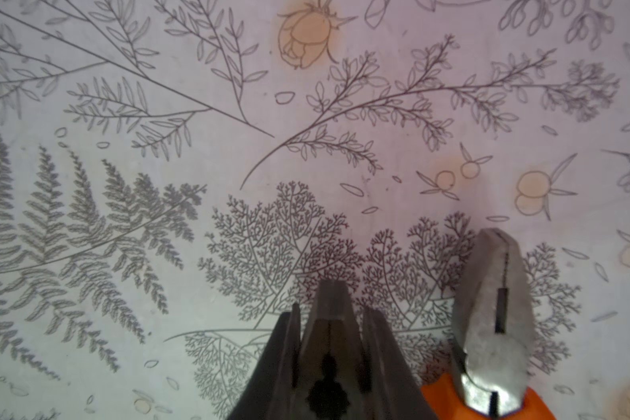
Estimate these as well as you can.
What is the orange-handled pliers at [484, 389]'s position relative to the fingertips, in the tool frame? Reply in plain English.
0.052 meters right, 0.012 meters down and 0.011 meters back from the fingertips.

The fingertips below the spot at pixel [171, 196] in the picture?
Yes.

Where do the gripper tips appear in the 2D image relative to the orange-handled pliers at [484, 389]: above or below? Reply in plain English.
In the 2D image, the gripper tips are above the orange-handled pliers at [484, 389].

